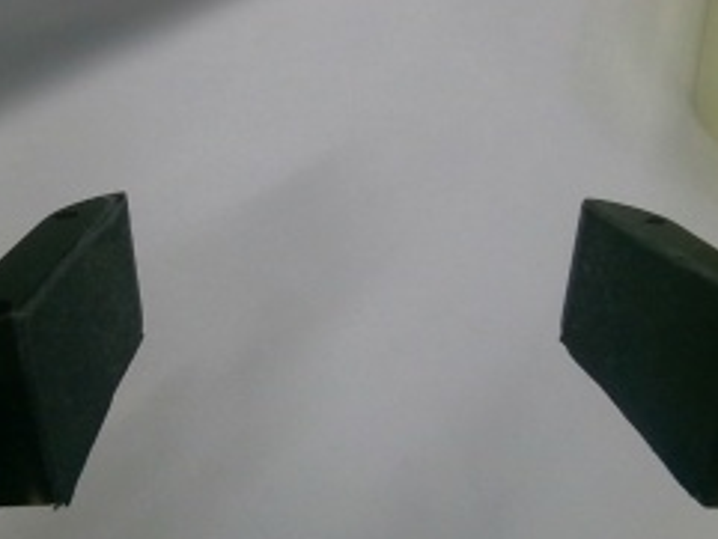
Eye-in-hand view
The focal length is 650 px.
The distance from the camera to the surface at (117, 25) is 18 cm.
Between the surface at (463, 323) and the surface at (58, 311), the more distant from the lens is the surface at (463, 323).
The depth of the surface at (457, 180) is 20 cm.
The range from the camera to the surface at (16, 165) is 16 cm.
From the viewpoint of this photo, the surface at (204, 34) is 19 cm away.
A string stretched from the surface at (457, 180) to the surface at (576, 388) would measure 7 cm.
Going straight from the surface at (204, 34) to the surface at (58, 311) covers 14 cm.
